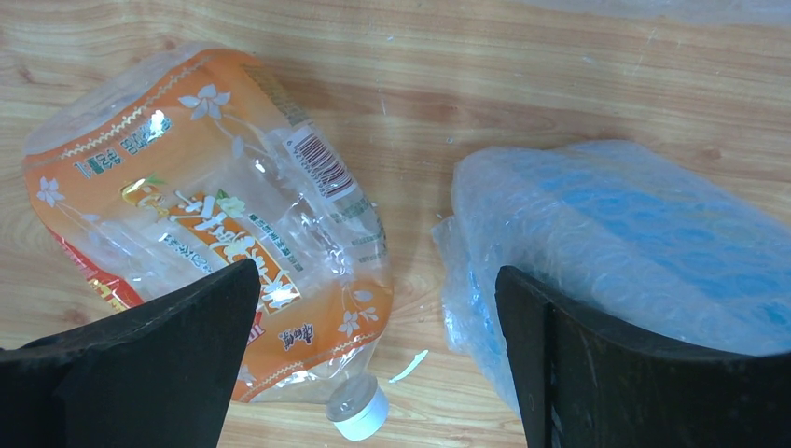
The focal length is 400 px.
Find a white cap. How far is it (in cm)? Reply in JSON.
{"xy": [358, 425], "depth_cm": 20.1}
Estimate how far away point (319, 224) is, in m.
0.172
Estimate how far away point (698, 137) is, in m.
0.199
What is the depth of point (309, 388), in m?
0.186
